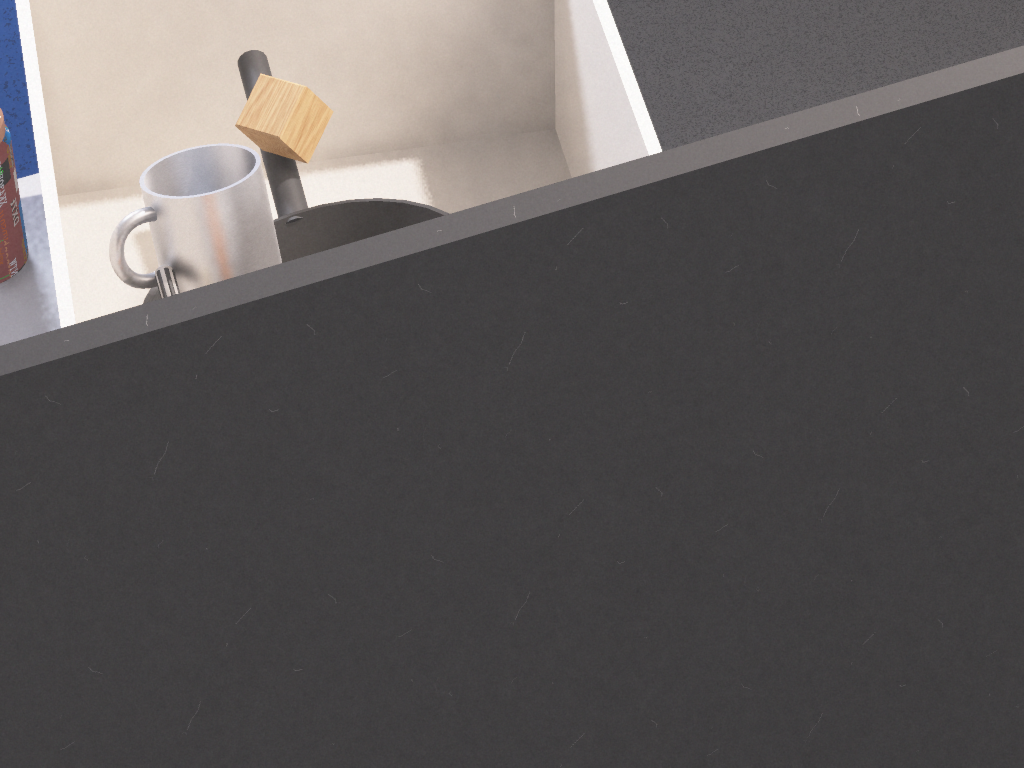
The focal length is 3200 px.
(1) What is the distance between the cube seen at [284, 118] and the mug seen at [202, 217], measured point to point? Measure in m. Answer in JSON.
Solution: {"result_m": 0.14}
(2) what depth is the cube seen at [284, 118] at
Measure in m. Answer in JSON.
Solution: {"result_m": 2.18}
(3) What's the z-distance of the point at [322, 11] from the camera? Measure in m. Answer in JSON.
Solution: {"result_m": 2.34}
